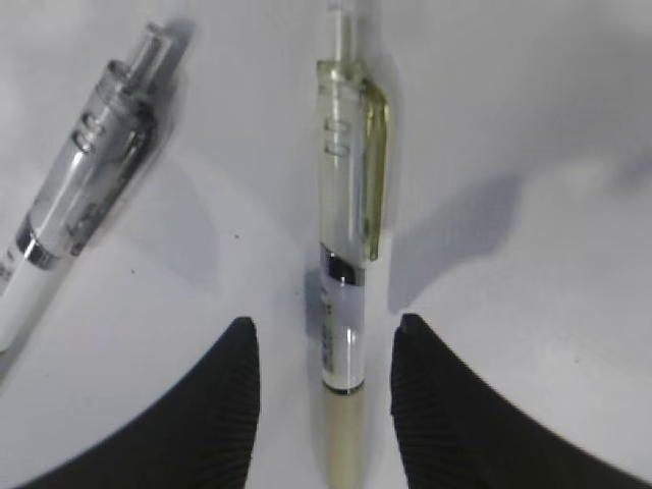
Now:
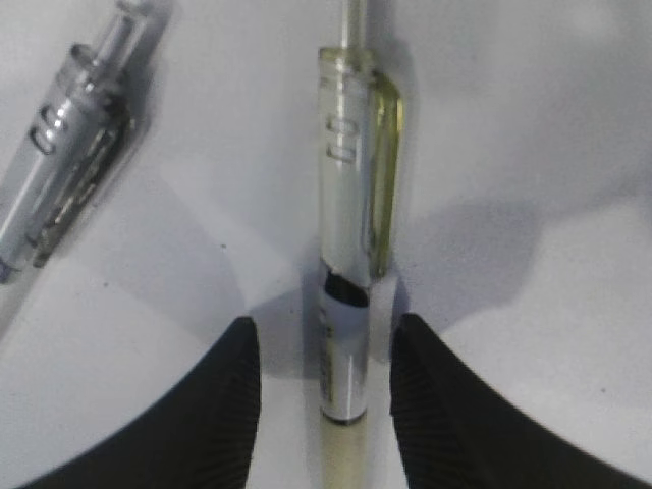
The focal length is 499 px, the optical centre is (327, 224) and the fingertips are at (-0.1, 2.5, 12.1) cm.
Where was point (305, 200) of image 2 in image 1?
[307, 192]
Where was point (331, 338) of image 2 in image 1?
[331, 315]
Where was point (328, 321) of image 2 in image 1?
[328, 300]
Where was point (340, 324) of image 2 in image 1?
[339, 301]
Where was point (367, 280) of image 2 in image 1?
[362, 262]
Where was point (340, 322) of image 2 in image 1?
[339, 300]
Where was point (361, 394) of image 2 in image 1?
[359, 365]
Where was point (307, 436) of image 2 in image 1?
[311, 409]
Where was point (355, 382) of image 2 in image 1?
[353, 354]
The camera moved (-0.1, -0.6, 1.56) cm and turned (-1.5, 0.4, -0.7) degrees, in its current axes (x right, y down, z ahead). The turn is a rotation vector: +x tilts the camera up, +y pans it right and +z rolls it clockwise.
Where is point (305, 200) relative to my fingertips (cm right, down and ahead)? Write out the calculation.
In image 1: (307, 192)
Lens distortion: small
Corrected for the turn = (307, 192) rotated by (1.5, -0.4, 0.7) degrees = (304, 179)
Shift in y = 179 − 200 = -21 px
Pixels from centre = 179 − 224 = -45 px
Depth = (focal length × move down − pixels from centre × move ahead) / shift = (499 × (-0.6) − (-45) × 1.56) / (-21) = (-299.4 − (-70.2)) / (-21) = -229.2 / (-21) = 10.9 cm
Right of the camera = (x − centre x) × depth / focal length = (305 − 327) × 10.9 / 499 = -0.5 cm
Down from the camera = (y − centre y) × depth / focal length = (200 − 224) × 10.9 / 499 = -0.5 cm
Offset = (right, down, depth) − fingertips = (-0.5, -0.5, 10.9) − (-0.1, 2.5, 12.1) = (-0.4, -3.0, -1.2) cm
Would closing now pinch that exact spot? no
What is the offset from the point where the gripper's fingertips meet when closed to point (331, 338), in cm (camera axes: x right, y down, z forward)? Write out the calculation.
In image 1: (331, 315)
Lens distortion: small
Corrected for the turn = (331, 315) rotated by (1.5, -0.4, 0.7) degrees = (326, 302)
Shift in y = 302 − 338 = -36 px
Pixels from centre = 302 − 224 = 78 px
Depth = (focal length × move down − pixels from centre × move ahead) / shift = (499 × (-0.6) − 78 × 1.56) / (-36) = (-299.4 − 121.68) / (-36) = -421.08 / (-36) = 11.7 cm
Right of the camera = (x − centre x) × depth / focal length = (331 − 327) × 11.7 / 499 = 0.1 cm
Down from the camera = (y − centre y) × depth / focal length = (338 − 224) × 11.7 / 499 = 2.7 cm
Offset = (right, down, depth) − fingertips = (0.1, 2.7, 11.7) − (-0.1, 2.5, 12.1) = (0.2, 0.2, -0.4) cm
Would closing now pinch that exact spot? yes
